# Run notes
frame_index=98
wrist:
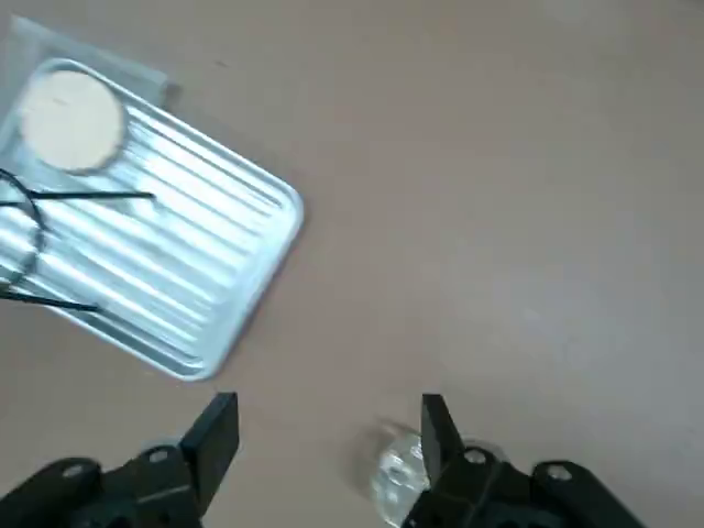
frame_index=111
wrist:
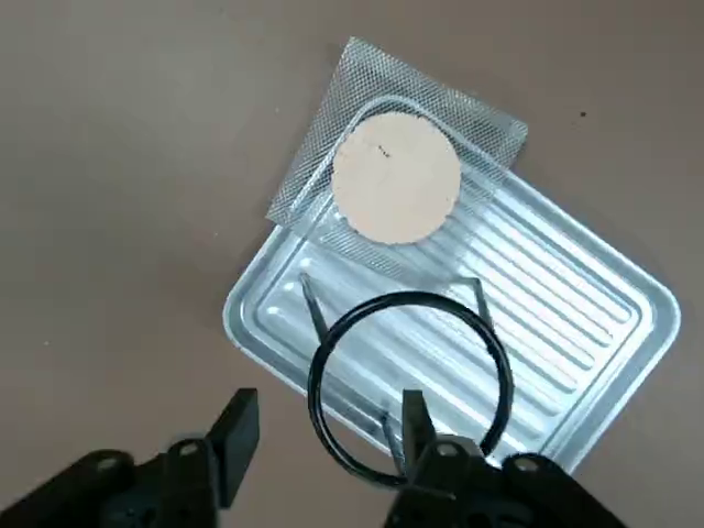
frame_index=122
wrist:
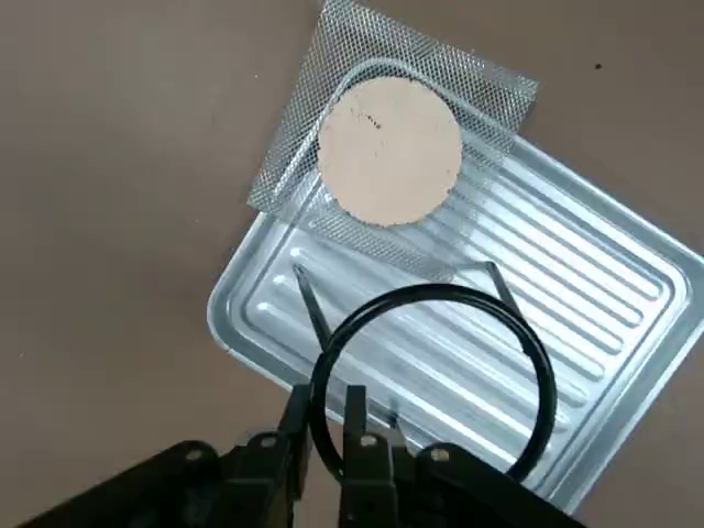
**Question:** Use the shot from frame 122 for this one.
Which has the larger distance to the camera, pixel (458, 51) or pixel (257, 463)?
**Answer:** pixel (458, 51)

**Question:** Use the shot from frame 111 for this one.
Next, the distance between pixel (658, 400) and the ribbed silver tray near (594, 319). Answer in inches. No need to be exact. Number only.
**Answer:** 3

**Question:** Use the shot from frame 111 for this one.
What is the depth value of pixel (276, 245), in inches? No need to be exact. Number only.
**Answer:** 11

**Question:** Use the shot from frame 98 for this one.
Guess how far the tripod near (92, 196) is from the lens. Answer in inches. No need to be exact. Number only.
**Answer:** 15

